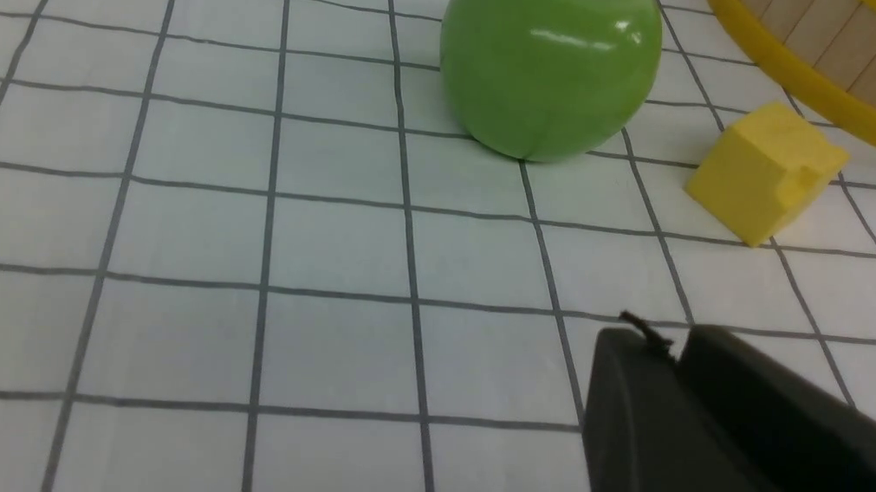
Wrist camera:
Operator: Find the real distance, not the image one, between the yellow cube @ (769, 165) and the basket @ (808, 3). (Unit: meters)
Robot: 0.123 meters.
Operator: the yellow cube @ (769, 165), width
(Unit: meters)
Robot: 0.048 meters.
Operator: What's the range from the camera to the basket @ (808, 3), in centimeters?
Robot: 35.8 centimeters.
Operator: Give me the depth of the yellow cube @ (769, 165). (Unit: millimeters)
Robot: 280 millimeters.
